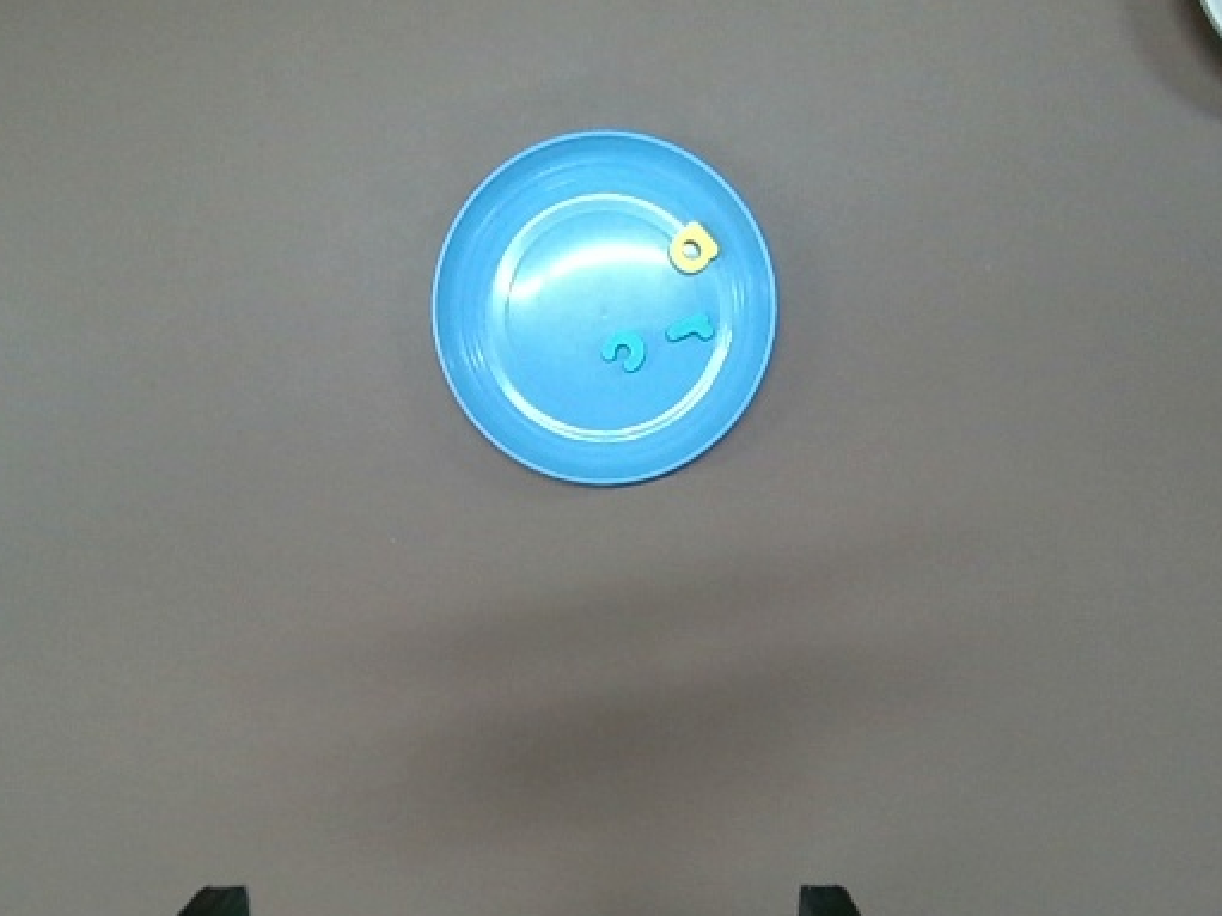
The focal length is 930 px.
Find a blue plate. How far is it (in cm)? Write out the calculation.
Pixel: (603, 364)
Endpoints: (482, 184), (727, 429)
Span in pixels = sqrt((727 - 482)^2 + (429 - 184)^2) = 346 px
Physical span ≈ 19.8 cm
Depth = focal length * physical span / span in pixels = 930 * 19.8 / 346 = 53.2 cm
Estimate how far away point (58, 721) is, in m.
0.61
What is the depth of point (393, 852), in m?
0.62
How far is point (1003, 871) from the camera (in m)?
0.62
